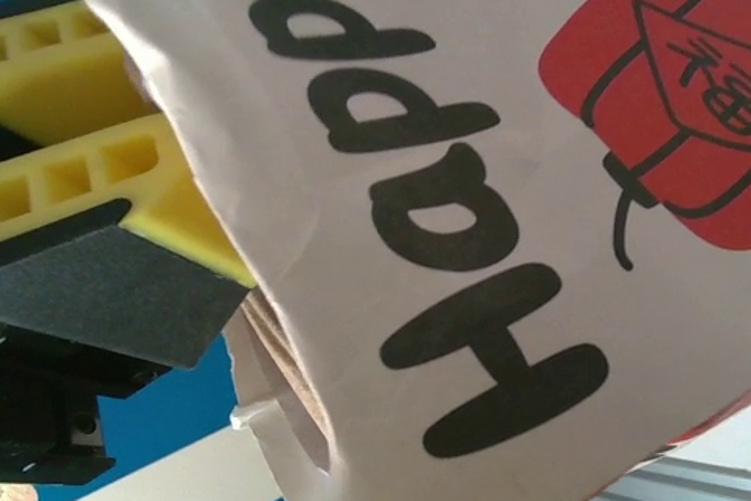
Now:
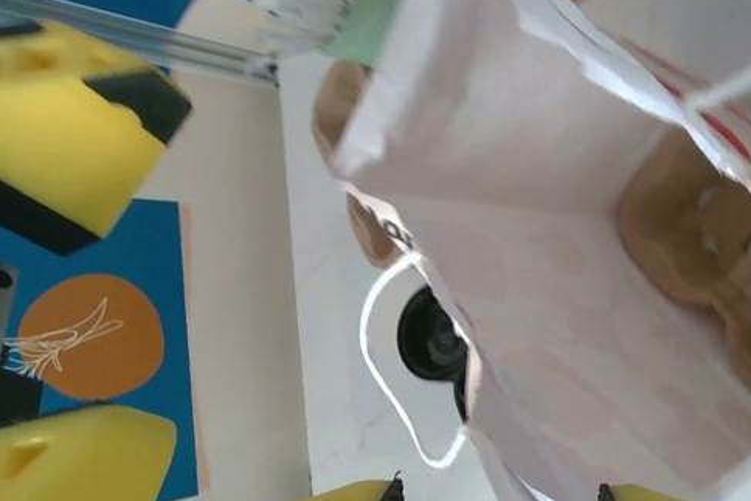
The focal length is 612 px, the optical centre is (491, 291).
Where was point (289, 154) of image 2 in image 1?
hidden
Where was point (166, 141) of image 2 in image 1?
moved
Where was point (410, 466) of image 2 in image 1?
hidden
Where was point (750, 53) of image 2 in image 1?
out of view
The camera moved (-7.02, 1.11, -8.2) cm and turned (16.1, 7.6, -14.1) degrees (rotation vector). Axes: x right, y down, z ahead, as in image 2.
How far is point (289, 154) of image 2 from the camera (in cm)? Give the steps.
Same point in image 1: hidden, so can't triangulate
Estimated depth ≈ 89.6 cm
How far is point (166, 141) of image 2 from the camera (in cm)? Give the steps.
Same point in image 1: it moved, so can't triangulate
Estimated depth ≈ 15.7 cm
